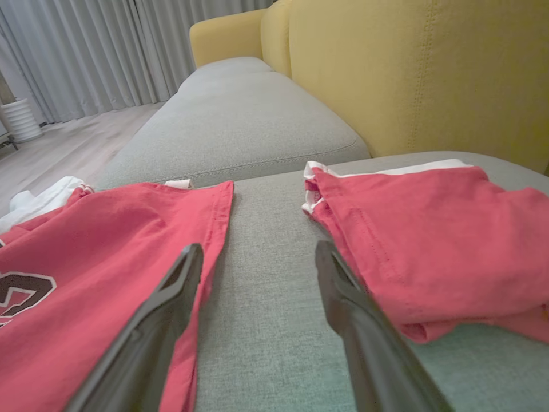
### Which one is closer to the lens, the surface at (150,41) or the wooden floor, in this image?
The wooden floor.

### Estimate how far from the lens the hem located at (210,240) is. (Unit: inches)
8.8 inches.

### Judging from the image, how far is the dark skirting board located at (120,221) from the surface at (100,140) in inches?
I don't see any dark skirting board in this image.

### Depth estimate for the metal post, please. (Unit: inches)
I don't see a metal post.

